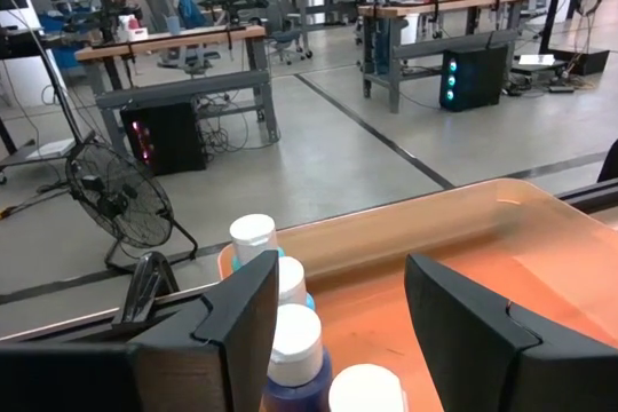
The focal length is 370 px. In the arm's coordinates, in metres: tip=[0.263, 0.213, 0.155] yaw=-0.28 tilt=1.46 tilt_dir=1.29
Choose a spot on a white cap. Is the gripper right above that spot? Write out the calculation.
White cap: at (366, 389)
Going straight down, the gripper lands at: (336, 384)
Error right in the picture ≈ 0.010 m
Error up in the picture ≈ -0.002 m
Picture right, in the arm's axes = (cos(yaw), sin(yaw)) = (cos(-0.28), sin(-0.28)) = (0.961, -0.276)
Picture up, in the arm's axes = (-sin(yaw), cos(yaw)) = (0.276, 0.961)
Move = error right × picture right + error up × picture up = 0.010 × (0.961, -0.276) + (-0.002) × (0.276, 0.961) = (0.009, -0.005) m
New position = tip + move = (0.263, 0.213) + (0.009, -0.005) = (0.272, 0.208) m
Length of the move = √(0.009² + (-0.005)²) = 0.010 m
Lined up (within 0.02 m)? 0.010 < 0.02, so yes
